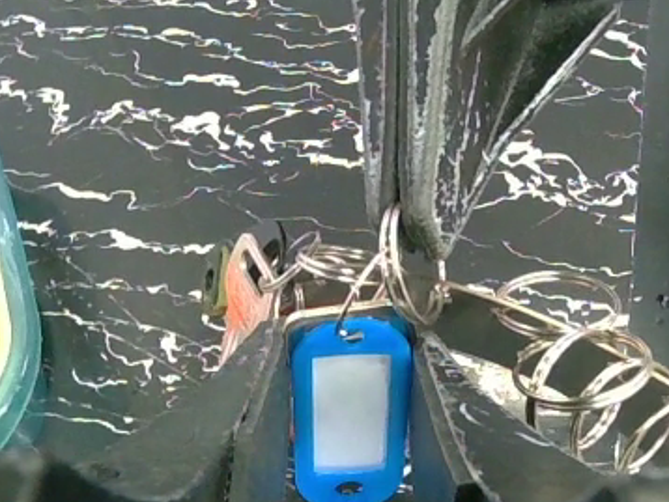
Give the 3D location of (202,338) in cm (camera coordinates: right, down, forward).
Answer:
(-8.7, 5.8, 48.6)

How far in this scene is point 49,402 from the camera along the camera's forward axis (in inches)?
18.53

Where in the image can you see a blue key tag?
(350, 411)

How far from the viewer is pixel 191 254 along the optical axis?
1.735 ft

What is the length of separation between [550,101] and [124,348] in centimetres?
37.3

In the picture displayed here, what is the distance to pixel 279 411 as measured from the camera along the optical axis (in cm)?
9.6

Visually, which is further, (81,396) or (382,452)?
(81,396)

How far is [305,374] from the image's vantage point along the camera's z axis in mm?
127

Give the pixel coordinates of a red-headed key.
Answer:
(251, 293)

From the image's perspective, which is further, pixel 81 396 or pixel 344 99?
pixel 344 99

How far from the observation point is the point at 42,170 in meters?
0.597

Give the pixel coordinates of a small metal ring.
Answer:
[410, 243]

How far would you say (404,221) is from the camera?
4.87 inches

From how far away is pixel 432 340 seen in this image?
0.425 ft

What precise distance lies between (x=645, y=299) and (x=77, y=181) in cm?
43.2

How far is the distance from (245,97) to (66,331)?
0.244 m

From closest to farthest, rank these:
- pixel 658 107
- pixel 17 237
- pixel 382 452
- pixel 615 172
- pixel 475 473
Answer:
1. pixel 475 473
2. pixel 382 452
3. pixel 17 237
4. pixel 615 172
5. pixel 658 107

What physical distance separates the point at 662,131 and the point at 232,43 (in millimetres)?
376

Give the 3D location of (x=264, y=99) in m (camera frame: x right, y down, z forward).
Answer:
(-0.058, -0.127, 0.616)

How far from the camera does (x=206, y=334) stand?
19.19 inches
